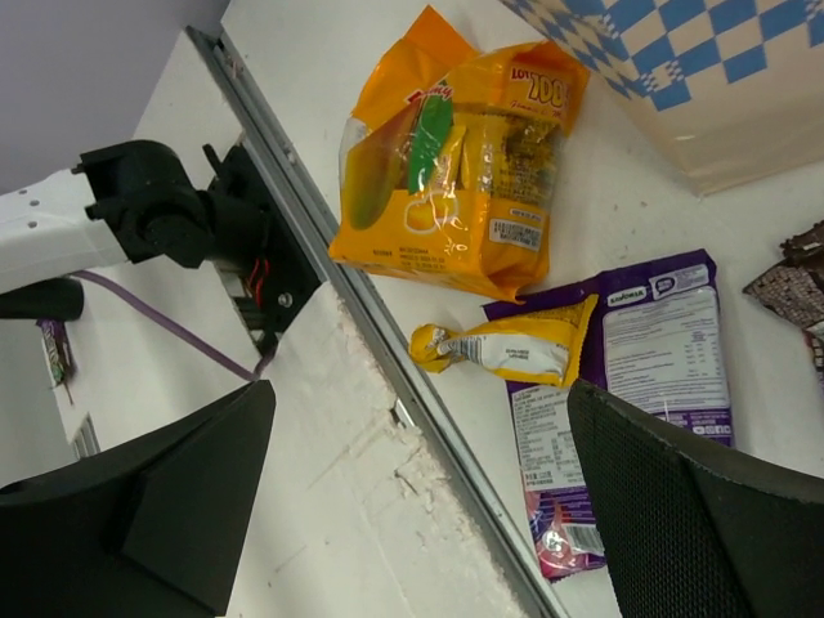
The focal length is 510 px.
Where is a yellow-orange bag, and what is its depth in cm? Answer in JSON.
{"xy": [447, 187], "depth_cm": 27.5}
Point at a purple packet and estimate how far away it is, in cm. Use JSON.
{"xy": [653, 337], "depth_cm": 26.2}
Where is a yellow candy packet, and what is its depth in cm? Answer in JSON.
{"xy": [533, 348], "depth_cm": 28.3}
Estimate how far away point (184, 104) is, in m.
0.585
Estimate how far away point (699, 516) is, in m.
0.078
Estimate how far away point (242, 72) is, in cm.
53.1
